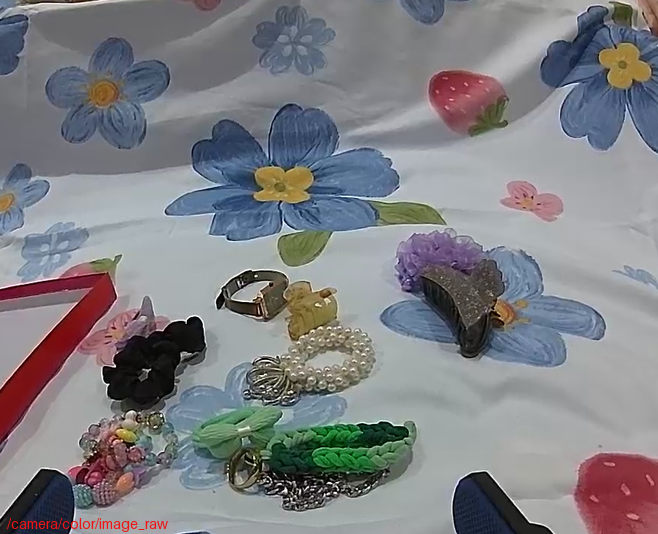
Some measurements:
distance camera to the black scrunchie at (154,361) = 302 mm
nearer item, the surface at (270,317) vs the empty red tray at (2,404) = the empty red tray at (2,404)
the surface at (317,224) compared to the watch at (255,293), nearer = the watch at (255,293)
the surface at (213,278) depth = 417 mm
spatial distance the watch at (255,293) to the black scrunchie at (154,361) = 118 mm
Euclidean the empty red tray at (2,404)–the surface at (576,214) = 614 mm
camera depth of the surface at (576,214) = 513 mm
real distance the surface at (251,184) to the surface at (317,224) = 133 mm
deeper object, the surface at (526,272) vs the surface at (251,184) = the surface at (251,184)
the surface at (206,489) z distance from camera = 222 mm
